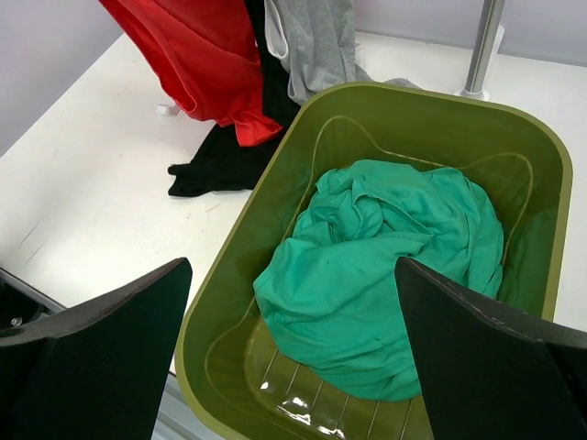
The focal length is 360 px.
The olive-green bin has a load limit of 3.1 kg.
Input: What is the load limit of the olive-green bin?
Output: The load limit of the olive-green bin is 3.1 kg.
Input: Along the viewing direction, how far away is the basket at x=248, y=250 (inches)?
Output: 14.9
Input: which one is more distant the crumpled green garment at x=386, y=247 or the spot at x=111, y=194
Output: spot at x=111, y=194
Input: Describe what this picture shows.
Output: A gripper's two dark fingers reach over an olive-green bin with a crumpled green cloth in it, while red, black and grey fabrics hang or lie on the white surface behind, near a metal pole.
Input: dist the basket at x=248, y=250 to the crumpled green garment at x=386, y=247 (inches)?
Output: 5.6
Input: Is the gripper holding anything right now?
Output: No, its two dark fingers are open with nothing held between them.
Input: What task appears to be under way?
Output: Sorting or hanging clothes
